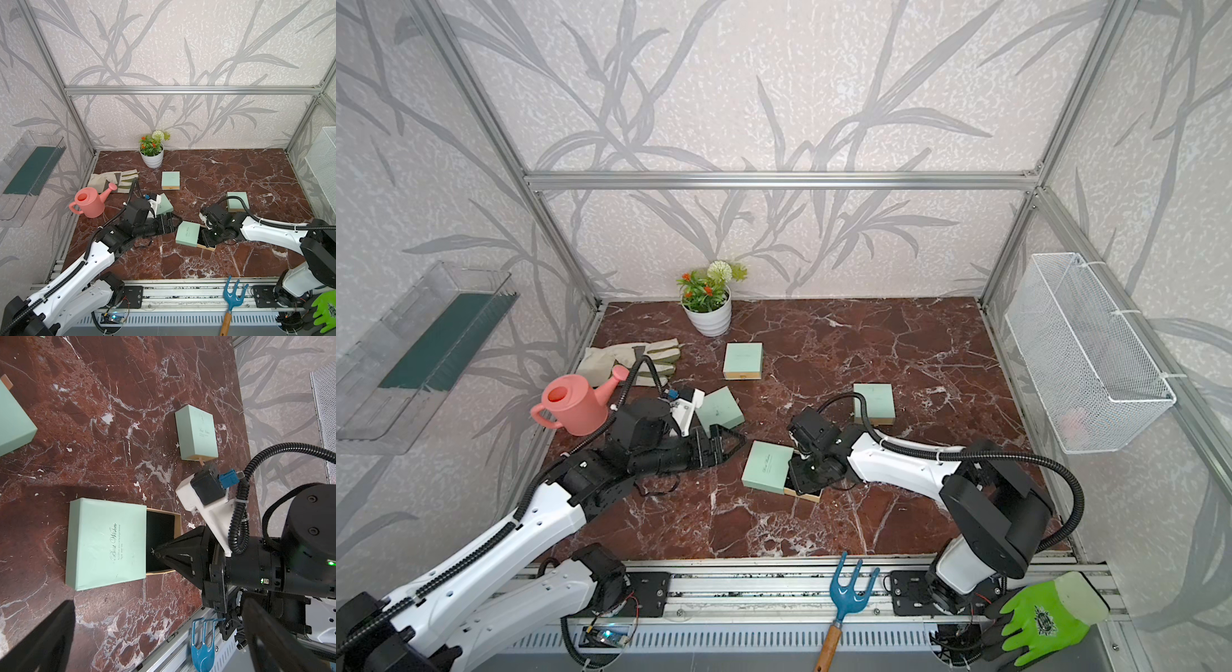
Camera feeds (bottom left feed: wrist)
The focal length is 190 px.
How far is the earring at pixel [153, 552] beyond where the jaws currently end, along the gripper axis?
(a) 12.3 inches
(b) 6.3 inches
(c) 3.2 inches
(b) 6.3 inches
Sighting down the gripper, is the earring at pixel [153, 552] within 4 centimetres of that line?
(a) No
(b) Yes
(a) No
